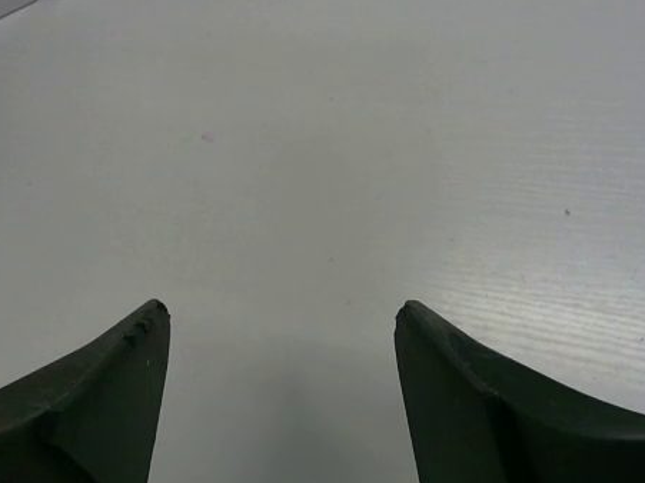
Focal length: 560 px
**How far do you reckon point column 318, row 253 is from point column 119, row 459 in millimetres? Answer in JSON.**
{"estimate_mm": 203}

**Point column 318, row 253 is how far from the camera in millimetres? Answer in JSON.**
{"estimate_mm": 300}

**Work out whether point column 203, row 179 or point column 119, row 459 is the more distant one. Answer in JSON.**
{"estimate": "point column 203, row 179"}

